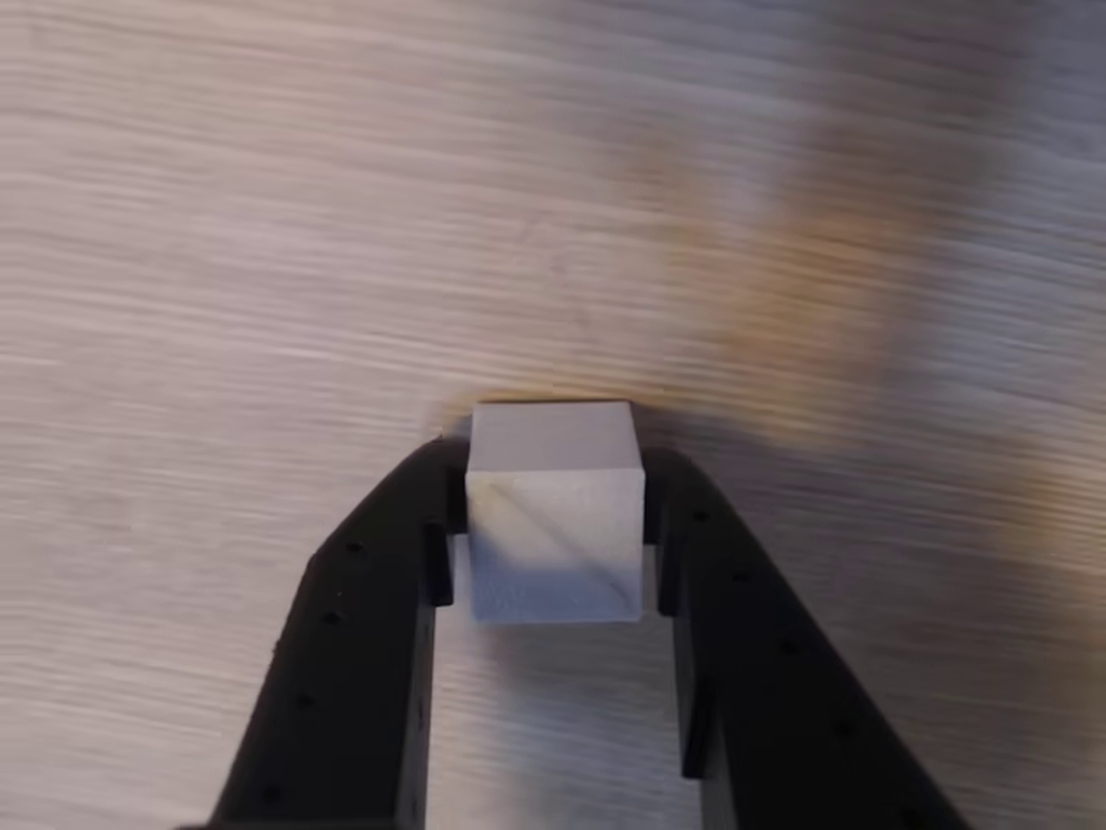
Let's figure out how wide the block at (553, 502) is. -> It's about 0.026 meters across.
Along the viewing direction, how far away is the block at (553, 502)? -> 0.114 meters from the camera.
